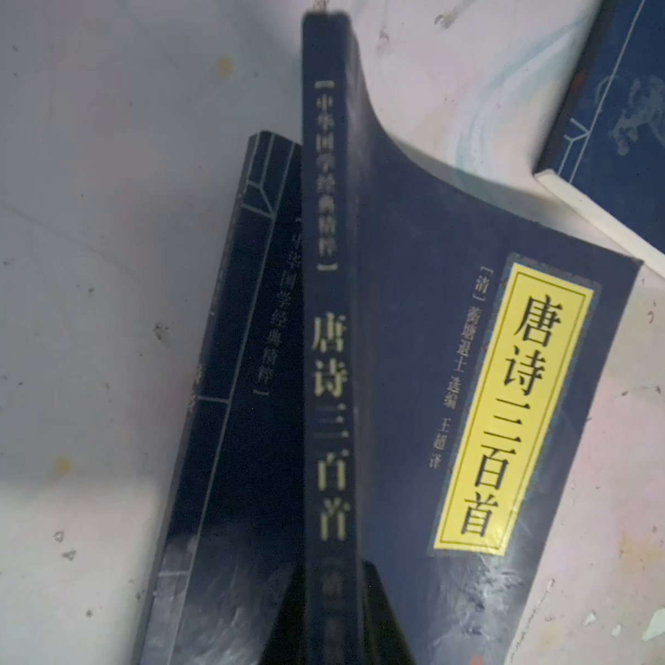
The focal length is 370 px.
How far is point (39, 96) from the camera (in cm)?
9.5
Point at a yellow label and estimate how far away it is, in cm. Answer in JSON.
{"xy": [545, 303], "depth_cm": 11.4}
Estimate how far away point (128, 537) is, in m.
0.117
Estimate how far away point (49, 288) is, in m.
0.101
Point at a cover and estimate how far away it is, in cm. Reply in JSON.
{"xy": [464, 308], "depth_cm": 11.0}
